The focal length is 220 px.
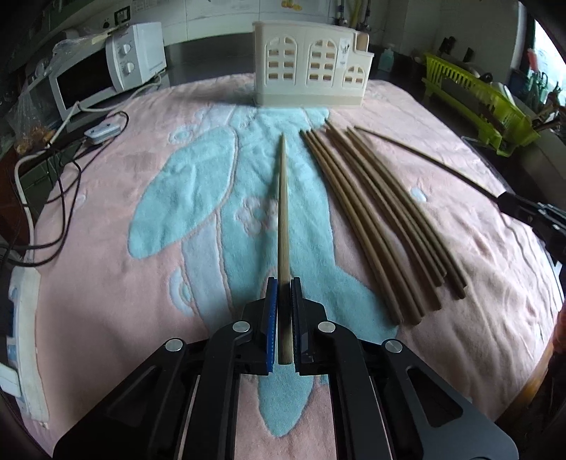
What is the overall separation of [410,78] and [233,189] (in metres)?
1.057

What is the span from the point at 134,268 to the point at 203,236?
64 millimetres

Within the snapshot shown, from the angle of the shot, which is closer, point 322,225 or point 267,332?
point 267,332

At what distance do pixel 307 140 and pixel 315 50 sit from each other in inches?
6.06

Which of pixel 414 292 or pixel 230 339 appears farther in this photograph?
pixel 414 292

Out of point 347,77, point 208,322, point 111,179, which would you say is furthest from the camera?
point 347,77

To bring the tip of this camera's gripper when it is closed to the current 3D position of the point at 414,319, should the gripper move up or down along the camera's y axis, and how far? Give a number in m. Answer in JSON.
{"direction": "down", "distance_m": 0.030}

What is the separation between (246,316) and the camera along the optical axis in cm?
8.9

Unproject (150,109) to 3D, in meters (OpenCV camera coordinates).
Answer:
(-0.266, -0.237, 0.323)

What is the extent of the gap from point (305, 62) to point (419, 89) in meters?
0.747

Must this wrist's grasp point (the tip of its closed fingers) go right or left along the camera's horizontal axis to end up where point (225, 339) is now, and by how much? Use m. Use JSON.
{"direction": "left", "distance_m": 0.021}

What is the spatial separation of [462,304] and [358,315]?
0.103 m

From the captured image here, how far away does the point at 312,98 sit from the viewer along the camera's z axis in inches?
11.87

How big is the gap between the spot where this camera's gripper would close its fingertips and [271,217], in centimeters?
6.5

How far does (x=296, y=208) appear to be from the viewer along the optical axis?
183 millimetres

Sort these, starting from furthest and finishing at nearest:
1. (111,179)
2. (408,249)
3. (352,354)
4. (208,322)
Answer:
(111,179), (408,249), (208,322), (352,354)

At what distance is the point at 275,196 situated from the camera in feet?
0.624

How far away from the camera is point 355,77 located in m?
0.282

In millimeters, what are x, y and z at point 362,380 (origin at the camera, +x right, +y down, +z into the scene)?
(23, 45, 50)

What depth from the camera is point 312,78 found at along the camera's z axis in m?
0.275

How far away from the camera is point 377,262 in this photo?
151 mm

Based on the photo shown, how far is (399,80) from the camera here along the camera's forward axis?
673 millimetres

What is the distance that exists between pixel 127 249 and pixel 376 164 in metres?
0.263

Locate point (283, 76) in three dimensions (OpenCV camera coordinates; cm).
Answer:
(-0.3, -22.5, 26.7)

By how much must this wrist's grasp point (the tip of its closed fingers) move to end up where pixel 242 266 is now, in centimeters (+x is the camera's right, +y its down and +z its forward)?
(-3.0, -0.8, 2.0)

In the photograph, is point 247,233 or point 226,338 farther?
point 247,233

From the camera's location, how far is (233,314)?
0.428 ft
